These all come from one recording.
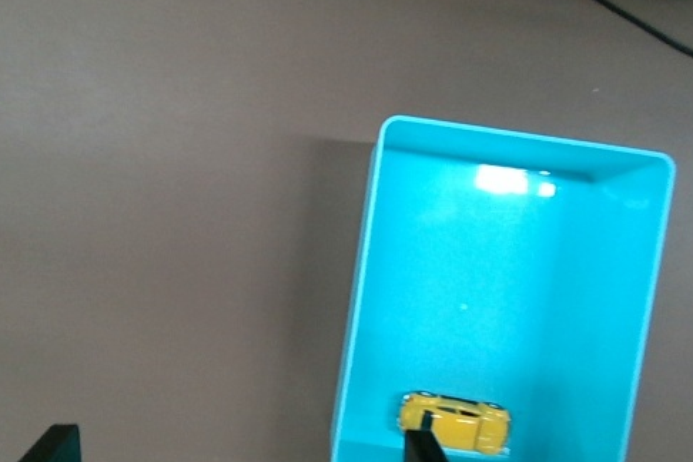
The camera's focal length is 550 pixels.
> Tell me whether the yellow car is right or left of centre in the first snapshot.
Right
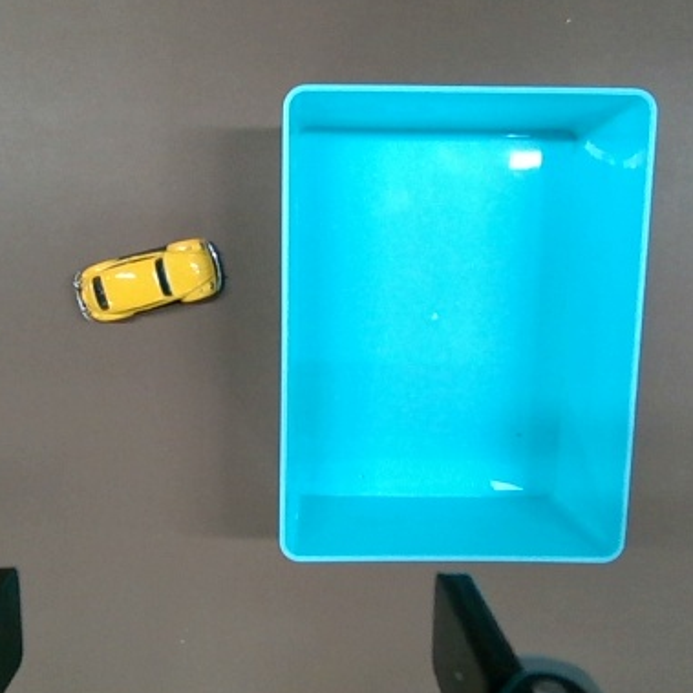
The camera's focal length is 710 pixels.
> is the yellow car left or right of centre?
Left
